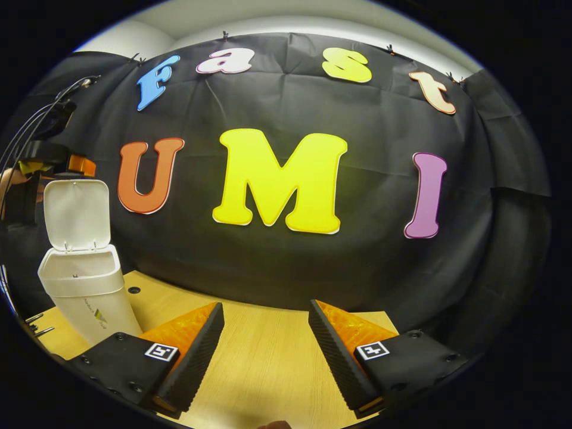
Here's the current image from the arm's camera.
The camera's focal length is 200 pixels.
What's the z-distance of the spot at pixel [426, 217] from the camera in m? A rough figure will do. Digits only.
0.52
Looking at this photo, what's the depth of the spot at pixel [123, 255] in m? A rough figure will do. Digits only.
0.63
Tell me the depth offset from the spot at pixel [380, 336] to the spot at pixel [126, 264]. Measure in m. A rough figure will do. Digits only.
0.56
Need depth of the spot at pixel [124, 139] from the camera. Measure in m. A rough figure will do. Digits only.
0.59
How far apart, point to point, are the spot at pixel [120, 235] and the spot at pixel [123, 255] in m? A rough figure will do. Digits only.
0.12
